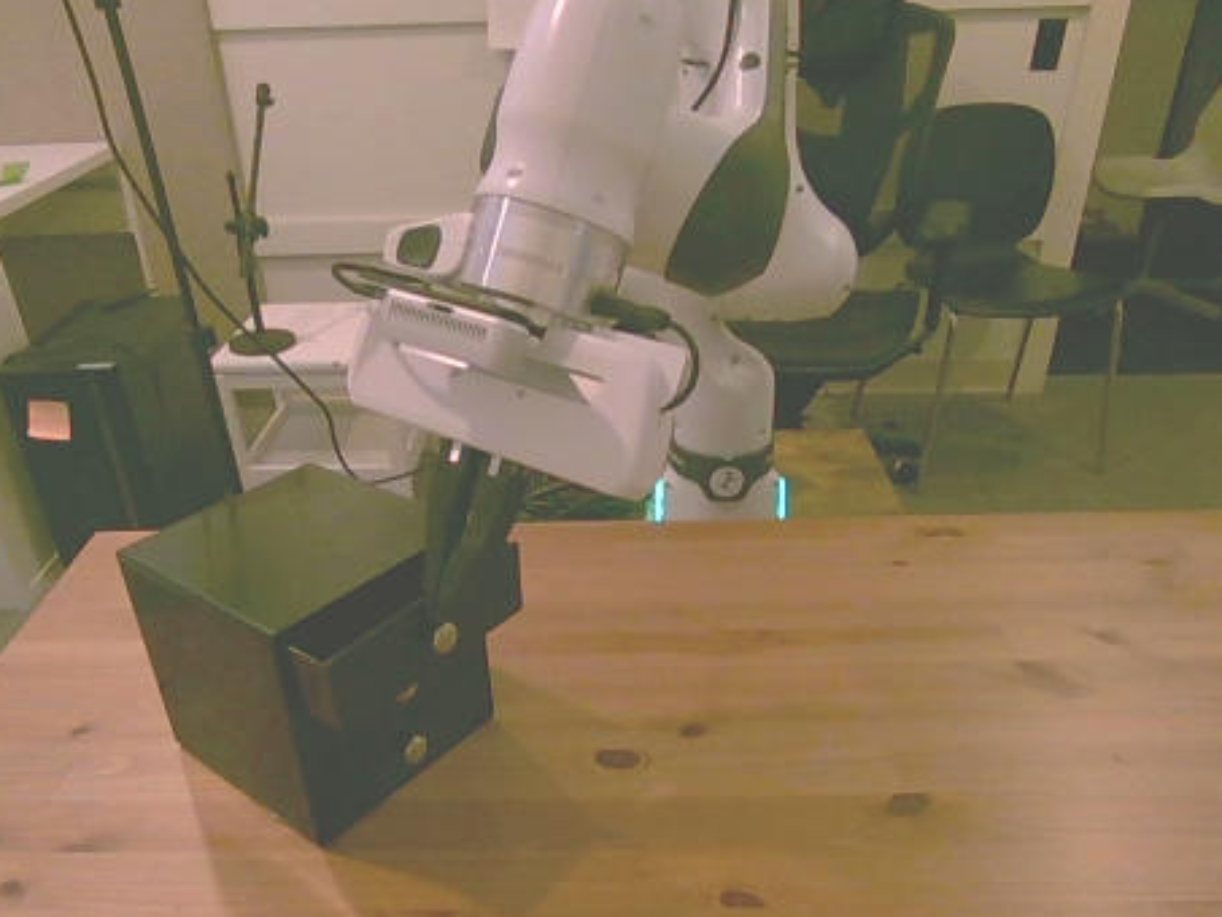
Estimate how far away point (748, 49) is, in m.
0.654
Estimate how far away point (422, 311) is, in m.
0.581
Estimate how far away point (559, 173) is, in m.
0.520
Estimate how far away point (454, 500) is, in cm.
58.3
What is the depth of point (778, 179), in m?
0.601
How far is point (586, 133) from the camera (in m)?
0.514
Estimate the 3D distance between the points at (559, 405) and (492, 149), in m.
0.160
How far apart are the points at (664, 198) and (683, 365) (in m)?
0.135
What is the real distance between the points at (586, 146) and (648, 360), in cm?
10.8
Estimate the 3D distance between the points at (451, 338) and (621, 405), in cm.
11.7
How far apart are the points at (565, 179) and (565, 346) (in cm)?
8.0
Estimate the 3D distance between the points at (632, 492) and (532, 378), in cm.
8.2
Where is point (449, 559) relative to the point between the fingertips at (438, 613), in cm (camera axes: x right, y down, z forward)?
0.8, -3.0, -1.7
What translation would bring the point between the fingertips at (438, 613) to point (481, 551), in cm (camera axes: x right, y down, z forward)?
2.6, -3.5, -1.4
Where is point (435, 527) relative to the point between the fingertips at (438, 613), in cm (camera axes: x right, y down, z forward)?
0.0, -4.8, -1.2
